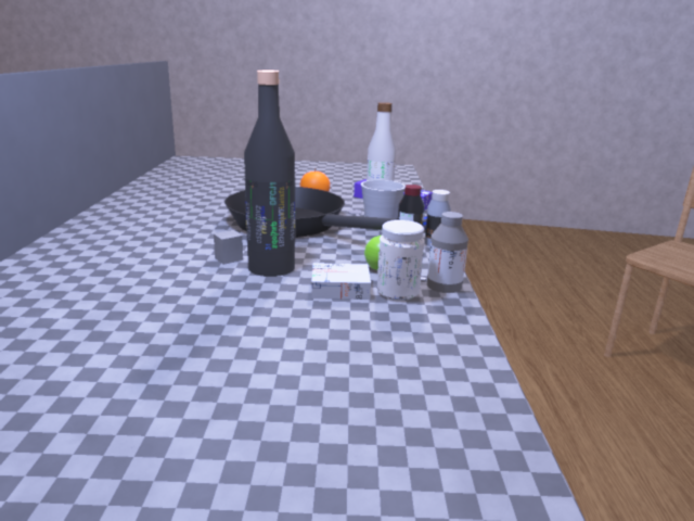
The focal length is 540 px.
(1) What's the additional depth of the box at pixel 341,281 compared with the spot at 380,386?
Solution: Approx. 0.185 meters.
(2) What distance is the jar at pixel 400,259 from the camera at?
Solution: Approx. 0.744 meters.
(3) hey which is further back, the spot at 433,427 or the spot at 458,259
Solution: The spot at 458,259.
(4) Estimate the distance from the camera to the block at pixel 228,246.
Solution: Approx. 0.869 meters.
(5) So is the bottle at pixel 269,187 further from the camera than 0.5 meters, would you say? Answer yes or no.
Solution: Yes.
